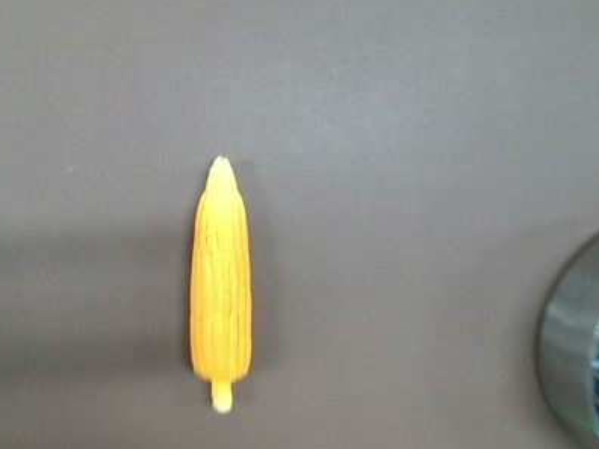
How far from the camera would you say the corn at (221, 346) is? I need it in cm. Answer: ~46.3 cm
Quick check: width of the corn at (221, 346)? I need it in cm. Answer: ~4.6 cm
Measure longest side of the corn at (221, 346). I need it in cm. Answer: ~21.0 cm
